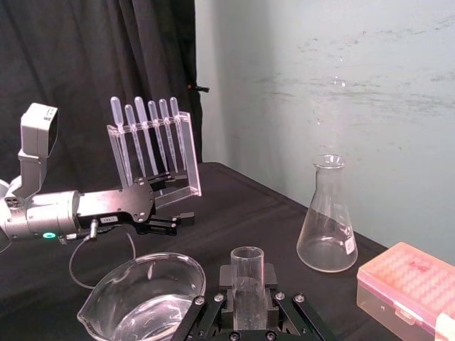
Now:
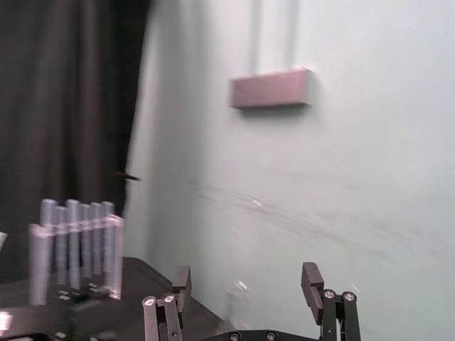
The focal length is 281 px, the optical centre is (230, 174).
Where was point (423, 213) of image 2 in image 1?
out of view
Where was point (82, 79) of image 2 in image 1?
out of view
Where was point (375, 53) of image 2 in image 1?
out of view
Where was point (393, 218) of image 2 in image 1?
out of view
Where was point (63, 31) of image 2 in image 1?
out of view
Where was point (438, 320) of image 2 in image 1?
out of view
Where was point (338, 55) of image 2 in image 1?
out of view
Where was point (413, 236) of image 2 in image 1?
out of view
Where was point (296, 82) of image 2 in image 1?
out of view
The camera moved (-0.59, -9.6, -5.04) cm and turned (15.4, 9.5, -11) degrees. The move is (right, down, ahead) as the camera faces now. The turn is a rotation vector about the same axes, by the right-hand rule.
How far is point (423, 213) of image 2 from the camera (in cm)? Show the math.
Same point in image 1: out of view, so can't triangulate
Depth ≈ 56.3 cm
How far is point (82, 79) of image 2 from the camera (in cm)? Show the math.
Same point in image 1: out of view, so can't triangulate
Depth ≈ 104.9 cm
